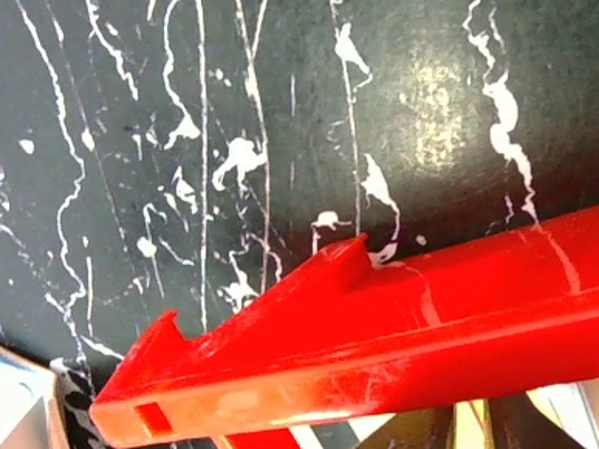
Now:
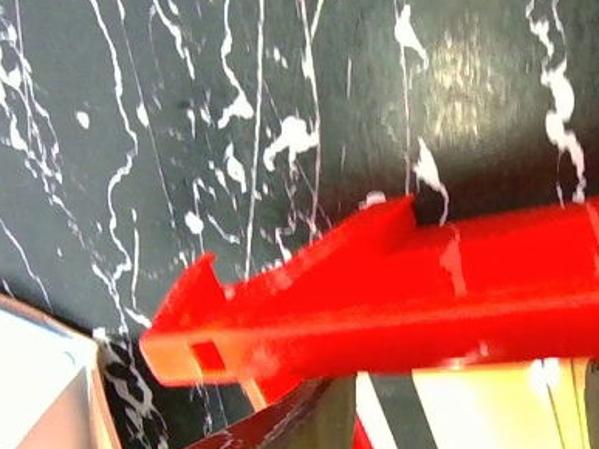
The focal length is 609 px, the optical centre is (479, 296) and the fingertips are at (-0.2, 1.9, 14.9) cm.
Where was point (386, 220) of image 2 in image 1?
[340, 262]
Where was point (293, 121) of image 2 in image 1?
[240, 141]
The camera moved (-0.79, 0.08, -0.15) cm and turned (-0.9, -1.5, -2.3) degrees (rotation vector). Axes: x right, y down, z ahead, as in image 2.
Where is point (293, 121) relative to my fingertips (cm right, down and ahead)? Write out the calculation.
Same point in image 1: (240, 141)
Lens distortion: small
With the camera's turn undone = (240, 141) rotated by (0.9, 1.5, 2.3) degrees = (264, 123)
Shift in x = 264 − 293 = -29 px
Pixels from centre = 264 − 479 = -215 px
Depth = (focal length × move right − pixels from centre × move ahead) / shift = (609 × (-0.79) − (-215) × (-0.15)) / (-29) = (-481.11 − 32.25) / (-29) = -513.36 / (-29) = 17.7 cm
Right of the camera = (x − centre x) × depth / focal length = (293 − 479) × 17.7 / 609 = -5.4 cm
Down from the camera = (y − centre y) × depth / focal length = (121 − 296) × 17.7 / 609 = -5.1 cm
Offset = (right, down, depth) − fingertips = (-5.4, -5.1, 17.7) − (-0.2, 1.9, 14.9) = (-5.2, -7.0, 2.8) cm
Is that point where the fingertips would close? no
